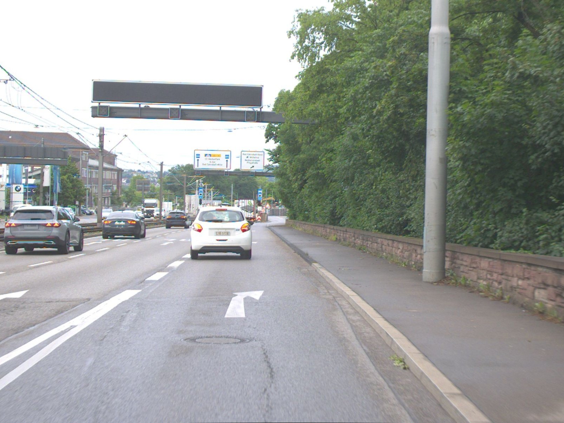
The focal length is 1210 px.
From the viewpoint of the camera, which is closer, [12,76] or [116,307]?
[116,307]

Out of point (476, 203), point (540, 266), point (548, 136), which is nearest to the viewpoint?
point (540, 266)

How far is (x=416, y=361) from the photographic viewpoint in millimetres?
10672

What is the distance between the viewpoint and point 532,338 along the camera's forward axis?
1219cm

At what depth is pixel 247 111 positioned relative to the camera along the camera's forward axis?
54199mm

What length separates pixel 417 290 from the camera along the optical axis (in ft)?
61.3

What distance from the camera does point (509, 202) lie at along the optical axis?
2047 cm

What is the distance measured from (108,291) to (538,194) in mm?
7326

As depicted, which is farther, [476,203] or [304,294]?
[476,203]

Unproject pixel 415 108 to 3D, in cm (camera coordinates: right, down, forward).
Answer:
(282, -217, 2550)

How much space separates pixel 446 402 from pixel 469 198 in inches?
544

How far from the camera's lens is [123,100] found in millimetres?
53496

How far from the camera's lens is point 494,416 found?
26.1ft

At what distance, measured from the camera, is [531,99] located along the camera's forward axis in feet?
65.0

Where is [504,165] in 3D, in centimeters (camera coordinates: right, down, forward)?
(373, -76, 2019)

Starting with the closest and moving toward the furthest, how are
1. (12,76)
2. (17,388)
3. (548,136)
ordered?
(17,388)
(548,136)
(12,76)

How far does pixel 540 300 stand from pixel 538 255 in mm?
2069

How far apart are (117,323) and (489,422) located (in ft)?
23.2

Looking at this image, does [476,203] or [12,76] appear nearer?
[476,203]

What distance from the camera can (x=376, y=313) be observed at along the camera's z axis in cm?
1471

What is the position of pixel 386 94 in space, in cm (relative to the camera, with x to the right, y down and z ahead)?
(257, -286, 2967)

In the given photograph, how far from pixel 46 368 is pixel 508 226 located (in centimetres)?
1184

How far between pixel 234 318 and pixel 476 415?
679cm
